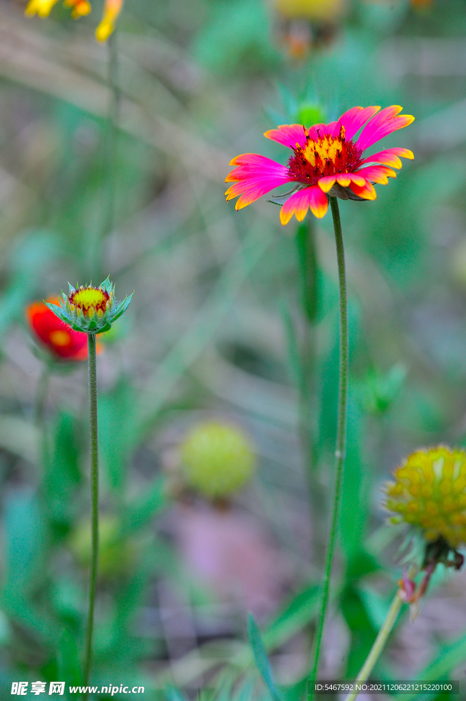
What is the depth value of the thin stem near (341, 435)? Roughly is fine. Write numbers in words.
Two hundred fifty-nine millimetres
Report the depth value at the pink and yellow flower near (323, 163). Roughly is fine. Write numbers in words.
Two hundred sixty-six millimetres
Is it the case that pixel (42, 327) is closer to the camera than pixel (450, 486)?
No
